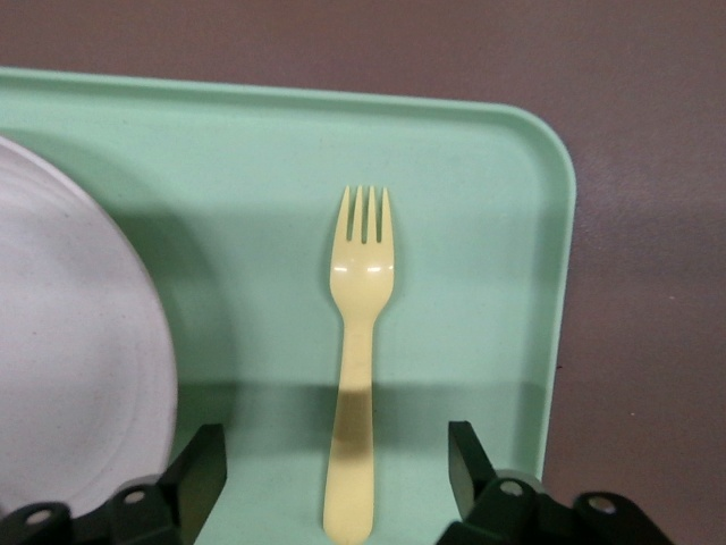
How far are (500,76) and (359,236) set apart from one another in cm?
8.7

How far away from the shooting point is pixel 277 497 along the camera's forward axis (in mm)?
194

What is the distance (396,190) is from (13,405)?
0.615ft

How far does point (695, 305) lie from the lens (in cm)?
18.9

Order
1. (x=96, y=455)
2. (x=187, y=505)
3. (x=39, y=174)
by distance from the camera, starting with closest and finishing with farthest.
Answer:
1. (x=187, y=505)
2. (x=39, y=174)
3. (x=96, y=455)

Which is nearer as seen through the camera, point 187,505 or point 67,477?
point 187,505

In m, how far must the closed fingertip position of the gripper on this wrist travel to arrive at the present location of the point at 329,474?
0.04

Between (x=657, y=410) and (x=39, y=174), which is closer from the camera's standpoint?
(x=39, y=174)

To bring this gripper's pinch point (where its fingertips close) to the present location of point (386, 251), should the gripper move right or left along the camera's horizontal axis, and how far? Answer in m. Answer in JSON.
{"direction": "right", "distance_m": 0.019}

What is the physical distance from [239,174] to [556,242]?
13.2 cm

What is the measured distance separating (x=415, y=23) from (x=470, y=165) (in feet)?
0.20

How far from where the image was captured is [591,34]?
6.96 inches

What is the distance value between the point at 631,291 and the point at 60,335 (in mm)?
245

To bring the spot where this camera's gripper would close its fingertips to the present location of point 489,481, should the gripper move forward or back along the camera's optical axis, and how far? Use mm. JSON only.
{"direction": "back", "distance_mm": 50}

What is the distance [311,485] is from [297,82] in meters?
0.17

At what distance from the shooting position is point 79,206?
0.17 meters

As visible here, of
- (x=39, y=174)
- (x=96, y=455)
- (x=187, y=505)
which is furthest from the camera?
(x=96, y=455)

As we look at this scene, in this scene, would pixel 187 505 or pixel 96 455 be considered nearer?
pixel 187 505

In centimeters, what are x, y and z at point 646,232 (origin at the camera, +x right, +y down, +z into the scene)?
(12.0, -1.8, 18.6)

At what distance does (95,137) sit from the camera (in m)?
0.18

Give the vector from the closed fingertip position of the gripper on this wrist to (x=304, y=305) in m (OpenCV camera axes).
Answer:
(-0.015, -0.046, 0.021)

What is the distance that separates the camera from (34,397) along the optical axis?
0.19 m

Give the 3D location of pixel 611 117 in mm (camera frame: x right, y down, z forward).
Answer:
(102, -65, 180)

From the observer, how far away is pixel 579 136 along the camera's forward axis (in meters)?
0.18

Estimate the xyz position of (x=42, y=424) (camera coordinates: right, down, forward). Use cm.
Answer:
(-14.0, 6.5, 18.8)

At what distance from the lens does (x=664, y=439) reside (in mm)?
196

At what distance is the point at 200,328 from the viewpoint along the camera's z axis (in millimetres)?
185
